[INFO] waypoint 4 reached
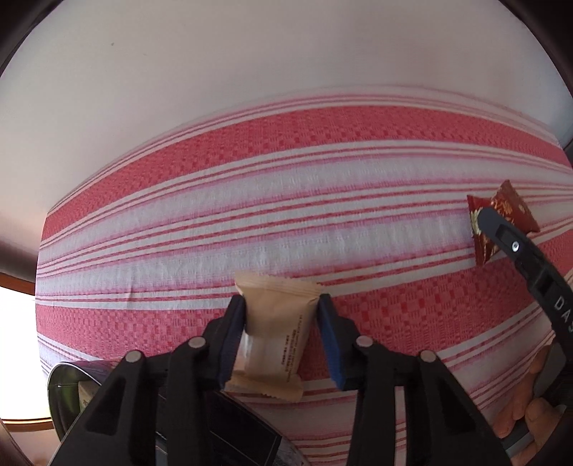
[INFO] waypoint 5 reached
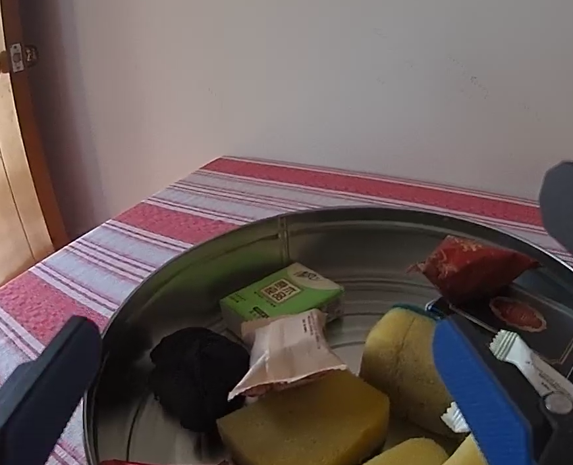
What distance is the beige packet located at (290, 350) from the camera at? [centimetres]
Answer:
Around 18.1cm.
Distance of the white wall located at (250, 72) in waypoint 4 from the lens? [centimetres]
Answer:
It's roughly 19.6cm from the lens.
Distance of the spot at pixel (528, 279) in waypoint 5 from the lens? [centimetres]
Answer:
21.1cm, roughly.
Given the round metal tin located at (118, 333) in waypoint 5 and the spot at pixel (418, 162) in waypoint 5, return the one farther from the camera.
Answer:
The spot at pixel (418, 162) in waypoint 5, by depth.
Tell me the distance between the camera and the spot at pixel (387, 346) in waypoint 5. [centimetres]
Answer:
About 18.1cm.
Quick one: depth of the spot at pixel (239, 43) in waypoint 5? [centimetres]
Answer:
52.6cm from the camera.
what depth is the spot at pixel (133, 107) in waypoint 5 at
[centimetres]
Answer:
Its depth is about 66.6cm.
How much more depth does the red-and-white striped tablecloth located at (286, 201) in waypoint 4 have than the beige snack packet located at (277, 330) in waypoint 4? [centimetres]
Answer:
Around 4.6cm, I think.
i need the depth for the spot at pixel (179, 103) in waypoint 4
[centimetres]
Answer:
I'd estimate 21.5cm.
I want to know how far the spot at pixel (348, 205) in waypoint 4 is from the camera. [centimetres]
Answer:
Depth: 14.8cm.
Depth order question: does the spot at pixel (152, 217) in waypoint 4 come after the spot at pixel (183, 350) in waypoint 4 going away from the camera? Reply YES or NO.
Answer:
YES
